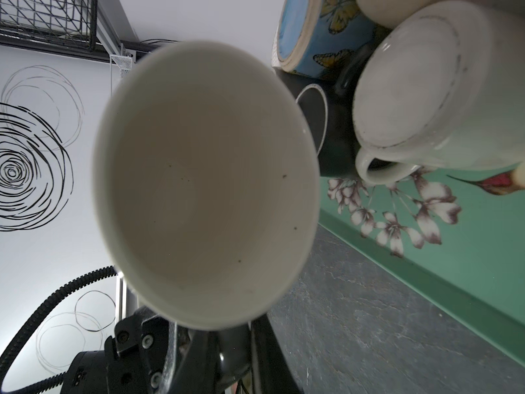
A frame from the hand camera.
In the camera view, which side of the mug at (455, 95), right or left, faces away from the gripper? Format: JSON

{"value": "right"}

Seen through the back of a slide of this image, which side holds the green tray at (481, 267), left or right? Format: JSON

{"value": "left"}

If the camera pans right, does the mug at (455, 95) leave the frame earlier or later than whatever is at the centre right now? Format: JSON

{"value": "later"}

